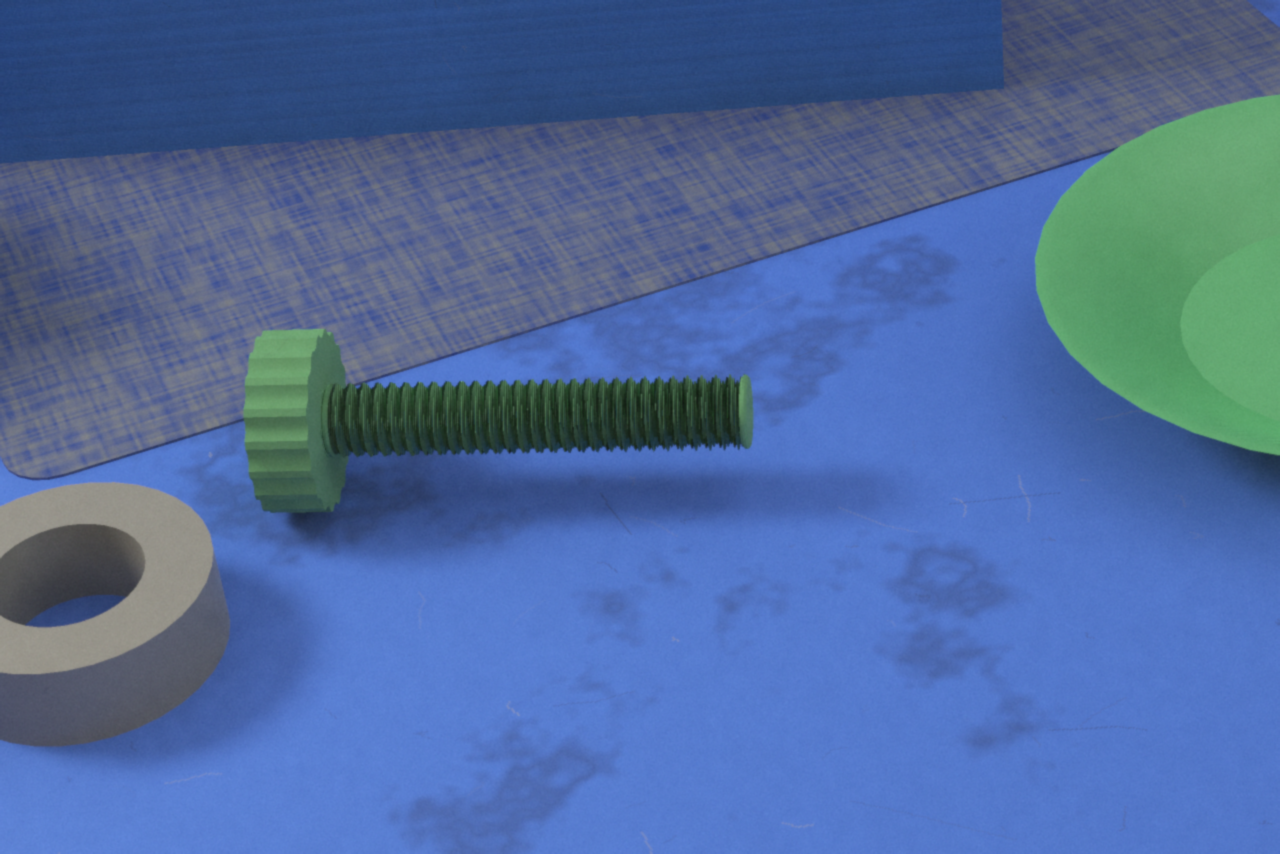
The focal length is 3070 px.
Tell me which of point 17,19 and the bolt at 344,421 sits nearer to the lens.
the bolt at 344,421

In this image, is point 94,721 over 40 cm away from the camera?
yep

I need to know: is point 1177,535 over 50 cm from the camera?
yep

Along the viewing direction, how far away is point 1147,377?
~63.5 cm

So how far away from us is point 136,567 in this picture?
~62.5 cm

